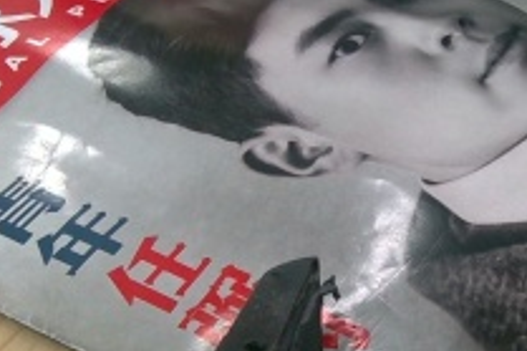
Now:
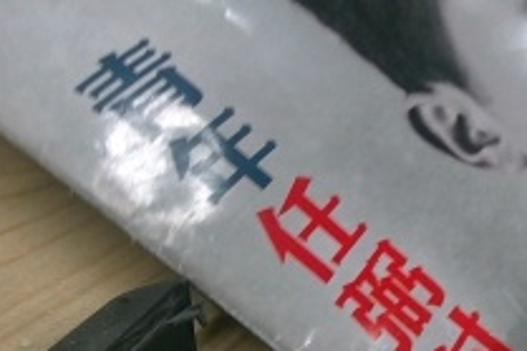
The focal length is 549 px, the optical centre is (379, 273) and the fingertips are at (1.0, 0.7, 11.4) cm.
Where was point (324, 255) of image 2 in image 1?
[168, 291]
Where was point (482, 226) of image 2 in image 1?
[323, 223]
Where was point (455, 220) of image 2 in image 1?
[295, 227]
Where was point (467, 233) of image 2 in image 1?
[308, 234]
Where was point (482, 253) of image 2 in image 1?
[325, 246]
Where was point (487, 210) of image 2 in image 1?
[327, 208]
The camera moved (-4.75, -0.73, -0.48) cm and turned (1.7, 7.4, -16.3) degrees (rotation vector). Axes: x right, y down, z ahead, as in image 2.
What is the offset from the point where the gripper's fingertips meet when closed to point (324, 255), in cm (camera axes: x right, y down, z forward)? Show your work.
Match in image 1: (168, 291)
Lens distortion: small
Without the rotation = (168, 291) rotated by (-1.7, -7.4, 16.3) degrees = (84, 235)
Shift in x = 84 - 324 = -240 px
Pixels from centre = 84 - 379 = -295 px
Depth = (focal length * move right - pixels from centre * move ahead) / shift = (549 * (-4.75) - (-295) * (-0.48)) / (-240) = (-2607.75 - 141.6) / (-240) = -2749.35 / (-240) = 11.5 cm
Right of the camera = (x - centre x) * depth / focal length = (324 - 379) * 11.5 / 549 = -1.2 cm
Down from the camera = (y - centre y) * depth / focal length = (255 - 273) * 11.5 / 549 = -0.4 cm
Offset = (right, down, depth) - fingertips = (-1.2, -0.4, 11.5) - (1.0, 0.7, 11.4) = (-2.2, -1.1, 0.1) cm
Would closing now pinch that exact spot? maybe
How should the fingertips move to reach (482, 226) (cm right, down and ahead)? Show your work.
Match in image 1: (323, 223)
Lens distortion: small
Without the rotation = (323, 223) rotated by (-1.7, -7.4, 16.3) degrees = (266, 214)
Shift in x = 266 - 482 = -216 px
Pixels from centre = 266 - 379 = -113 px
Depth = (focal length * move right - pixels from centre * move ahead) / shift = (549 * (-4.75) - (-113) * (-0.48)) / (-216) = (-2607.75 - 54.24) / (-216) = -2661.99 / (-216) = 12.3 cm
Right of the camera = (x - centre x) * depth / focal length = (482 - 379) * 12.3 / 549 = 2.3 cm
Down from the camera = (y - centre y) * depth / focal length = (226 - 273) * 12.3 / 549 = -1.1 cm
Offset = (right, down, depth) - fingertips = (2.3, -1.1, 12.3) - (1.0, 0.7, 11.4) = (1.3, -1.8, 0.9) cm
Would closing now pinch that exact spot? maybe
